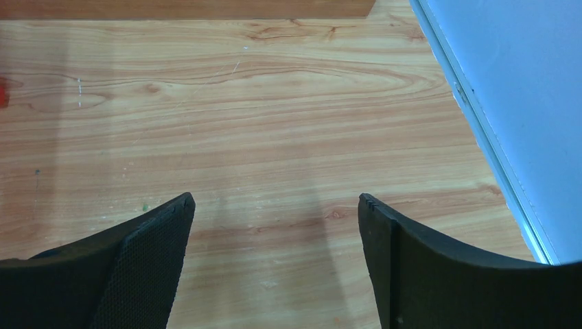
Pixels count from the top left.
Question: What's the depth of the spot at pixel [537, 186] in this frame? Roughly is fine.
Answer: 29 cm

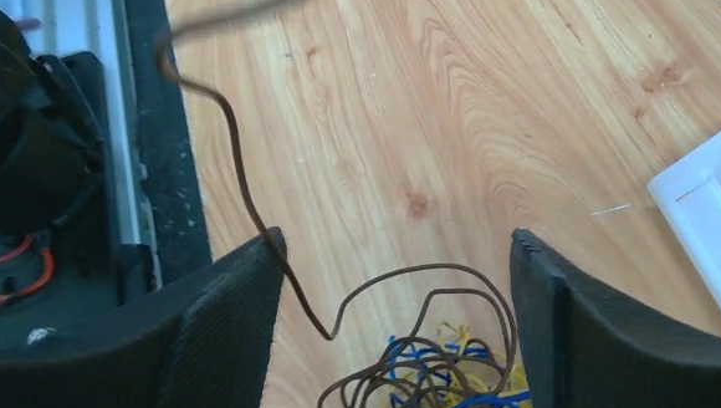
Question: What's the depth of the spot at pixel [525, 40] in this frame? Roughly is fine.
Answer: 33 cm

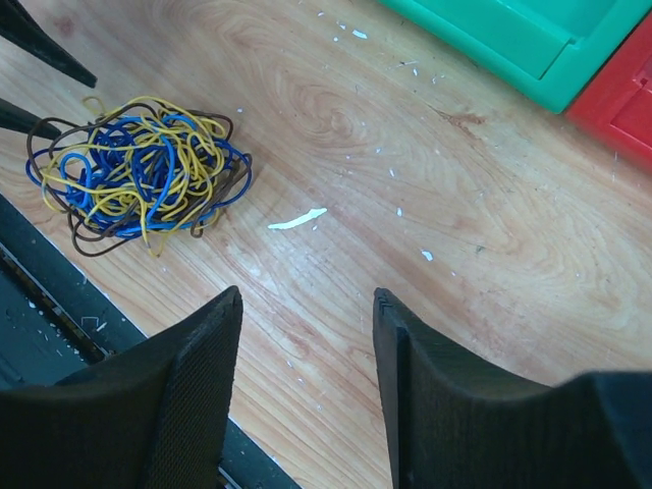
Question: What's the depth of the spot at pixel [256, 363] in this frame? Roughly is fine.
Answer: 24 cm

